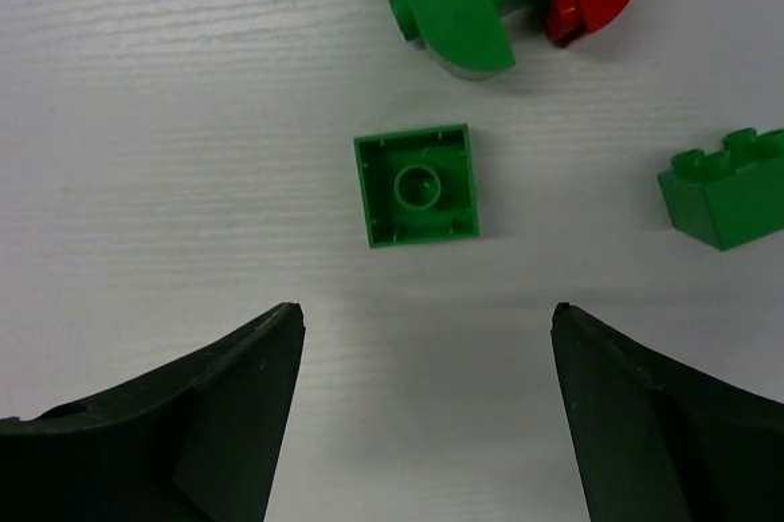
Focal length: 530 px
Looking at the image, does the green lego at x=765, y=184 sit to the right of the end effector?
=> Yes.
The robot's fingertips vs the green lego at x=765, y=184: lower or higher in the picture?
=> Lower.
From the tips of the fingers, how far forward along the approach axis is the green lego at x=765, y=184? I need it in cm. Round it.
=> 2 centimeters.
